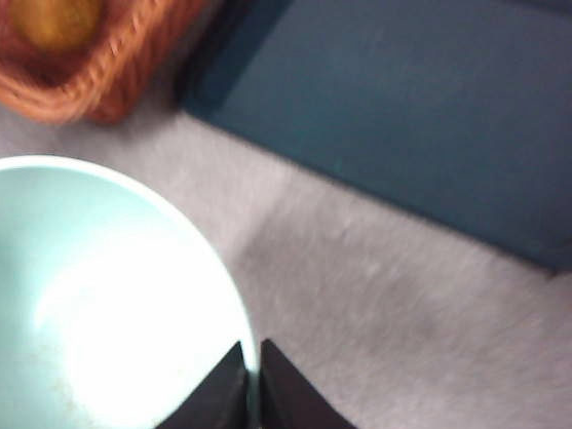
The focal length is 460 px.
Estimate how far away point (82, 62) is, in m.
0.336
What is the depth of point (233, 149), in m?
0.293
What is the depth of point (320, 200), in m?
0.270
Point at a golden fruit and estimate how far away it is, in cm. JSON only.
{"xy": [60, 21], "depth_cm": 31.2}
